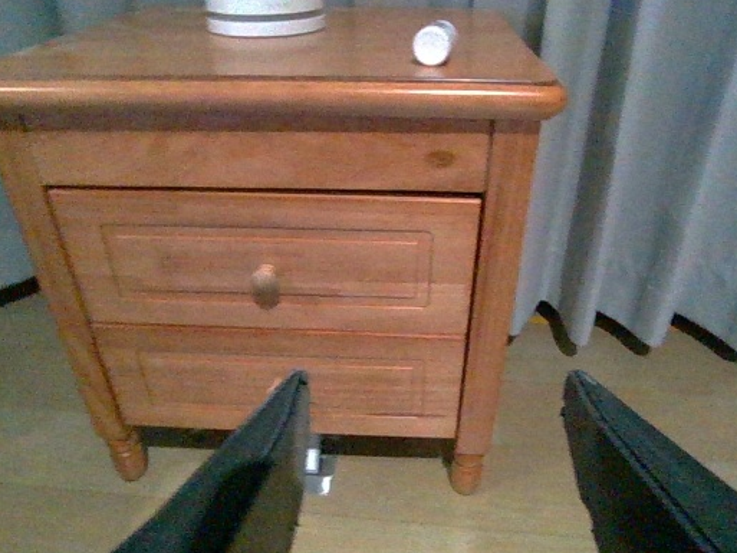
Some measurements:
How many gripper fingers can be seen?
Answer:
Two
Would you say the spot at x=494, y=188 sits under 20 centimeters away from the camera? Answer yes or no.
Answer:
no
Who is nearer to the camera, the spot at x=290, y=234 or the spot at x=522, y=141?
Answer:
the spot at x=522, y=141
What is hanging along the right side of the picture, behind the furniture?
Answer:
It is a grey-blue curtain hanging in folds.
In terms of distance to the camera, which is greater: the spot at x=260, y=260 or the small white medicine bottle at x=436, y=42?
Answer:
the spot at x=260, y=260
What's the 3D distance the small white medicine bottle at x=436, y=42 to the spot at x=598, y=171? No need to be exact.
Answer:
43 centimeters
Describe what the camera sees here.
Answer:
A wooden cabinet with round knobs and short turned feet stands on a pale wood-look floor, with grey-blue curtains behind it. On top are a small white cylinder lying on its side and the base of a larger white round object, cut off by the top of the picture. Two dark, blurry gripper fingers reach in from the bottom.
